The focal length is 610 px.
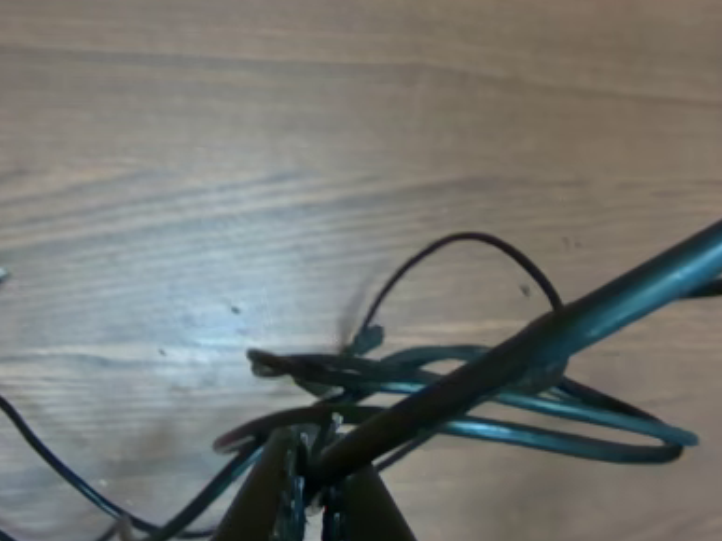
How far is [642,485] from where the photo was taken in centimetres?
49.7

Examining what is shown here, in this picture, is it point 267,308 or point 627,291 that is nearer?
point 627,291

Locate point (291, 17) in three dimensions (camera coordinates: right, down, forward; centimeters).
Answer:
(-5.6, -20.4, 47.8)

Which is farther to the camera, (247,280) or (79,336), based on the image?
(247,280)

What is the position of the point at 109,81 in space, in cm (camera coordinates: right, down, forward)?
(-18.1, -13.6, 41.7)

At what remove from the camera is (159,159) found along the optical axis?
418 millimetres

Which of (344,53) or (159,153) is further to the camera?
(344,53)

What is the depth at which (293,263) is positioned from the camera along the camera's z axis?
43.6 centimetres

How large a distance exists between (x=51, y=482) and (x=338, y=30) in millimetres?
389

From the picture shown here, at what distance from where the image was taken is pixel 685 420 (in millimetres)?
524

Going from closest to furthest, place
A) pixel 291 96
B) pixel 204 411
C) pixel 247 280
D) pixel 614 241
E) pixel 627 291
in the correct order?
pixel 627 291 → pixel 204 411 → pixel 247 280 → pixel 291 96 → pixel 614 241

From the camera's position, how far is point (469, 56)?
530 mm

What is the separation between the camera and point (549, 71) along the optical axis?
0.557 m

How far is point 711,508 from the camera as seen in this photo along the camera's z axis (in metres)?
0.515

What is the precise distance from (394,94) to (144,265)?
0.798 ft

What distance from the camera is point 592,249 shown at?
20.87 inches

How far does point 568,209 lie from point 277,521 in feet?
1.663

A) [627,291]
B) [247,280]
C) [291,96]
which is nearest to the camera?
[627,291]

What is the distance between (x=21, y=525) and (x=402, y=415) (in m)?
0.353

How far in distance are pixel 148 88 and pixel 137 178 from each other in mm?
70

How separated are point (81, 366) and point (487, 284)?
0.303m

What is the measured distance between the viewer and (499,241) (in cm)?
49.9

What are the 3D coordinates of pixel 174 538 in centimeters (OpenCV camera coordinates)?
(-11.6, 16.5, 37.4)
